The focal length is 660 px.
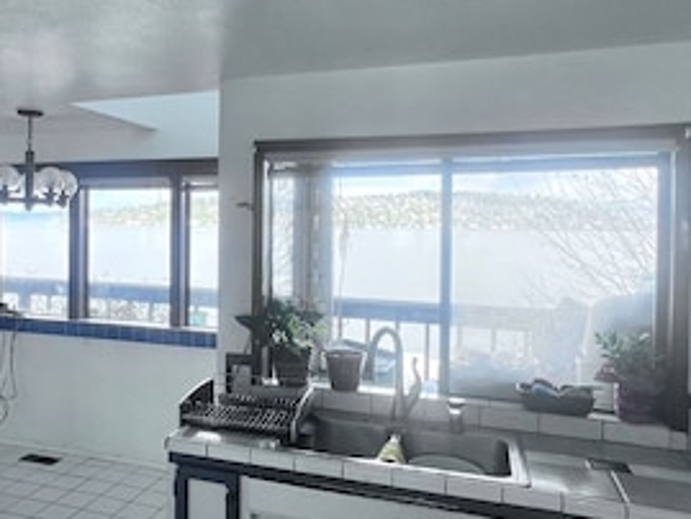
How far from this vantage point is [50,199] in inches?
141

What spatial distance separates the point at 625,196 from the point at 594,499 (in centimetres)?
117

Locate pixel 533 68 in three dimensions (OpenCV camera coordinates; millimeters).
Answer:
(655, -721, 2634)

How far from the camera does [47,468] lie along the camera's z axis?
4110 millimetres

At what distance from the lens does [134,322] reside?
4.32 metres

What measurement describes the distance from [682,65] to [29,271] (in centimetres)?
400

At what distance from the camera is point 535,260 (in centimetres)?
283

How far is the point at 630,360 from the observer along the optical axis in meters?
2.60

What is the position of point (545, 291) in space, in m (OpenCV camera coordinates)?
(0.73, 0.12, 2.81)

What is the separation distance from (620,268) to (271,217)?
135 cm

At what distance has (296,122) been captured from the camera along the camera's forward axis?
2.80m

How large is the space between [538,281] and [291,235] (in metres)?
1.00

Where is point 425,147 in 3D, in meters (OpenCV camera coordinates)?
(0.28, -0.45, 2.72)

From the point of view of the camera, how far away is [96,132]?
4.21m

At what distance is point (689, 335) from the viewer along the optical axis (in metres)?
2.57

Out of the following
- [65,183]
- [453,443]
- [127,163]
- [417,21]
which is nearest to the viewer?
[417,21]

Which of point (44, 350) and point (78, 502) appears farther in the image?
point (44, 350)

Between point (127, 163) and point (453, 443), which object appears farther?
point (127, 163)

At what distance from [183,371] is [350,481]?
7.52 ft

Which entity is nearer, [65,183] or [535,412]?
[535,412]

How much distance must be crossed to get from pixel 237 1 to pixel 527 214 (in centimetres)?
154

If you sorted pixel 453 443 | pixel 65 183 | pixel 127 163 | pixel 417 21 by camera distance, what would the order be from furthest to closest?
pixel 127 163 > pixel 65 183 > pixel 453 443 > pixel 417 21

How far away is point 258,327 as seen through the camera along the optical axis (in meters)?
2.75
